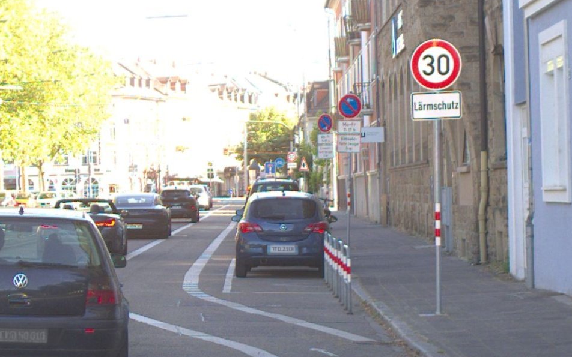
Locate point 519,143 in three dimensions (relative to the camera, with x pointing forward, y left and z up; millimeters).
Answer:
(35738, -4010, 602)

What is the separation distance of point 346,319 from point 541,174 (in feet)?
23.7

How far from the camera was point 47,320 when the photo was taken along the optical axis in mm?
15079

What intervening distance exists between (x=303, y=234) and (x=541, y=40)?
6777mm

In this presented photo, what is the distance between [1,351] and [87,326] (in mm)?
658

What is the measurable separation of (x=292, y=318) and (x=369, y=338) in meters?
3.02

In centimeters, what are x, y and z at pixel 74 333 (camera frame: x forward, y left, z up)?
(1508, 156, -113)

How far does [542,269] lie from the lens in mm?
31424

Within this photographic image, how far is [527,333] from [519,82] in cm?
1492

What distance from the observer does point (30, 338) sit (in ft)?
49.1

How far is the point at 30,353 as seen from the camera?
14961 millimetres

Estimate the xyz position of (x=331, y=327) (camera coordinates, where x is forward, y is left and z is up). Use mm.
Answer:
(23787, -530, -1708)

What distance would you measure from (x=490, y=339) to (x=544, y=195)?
35.9 feet

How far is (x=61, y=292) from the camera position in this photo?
15069 millimetres

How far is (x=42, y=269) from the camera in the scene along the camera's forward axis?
15.2 m

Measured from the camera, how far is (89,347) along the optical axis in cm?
1510

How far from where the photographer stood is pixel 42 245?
17441mm

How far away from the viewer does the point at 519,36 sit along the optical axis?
3445 centimetres
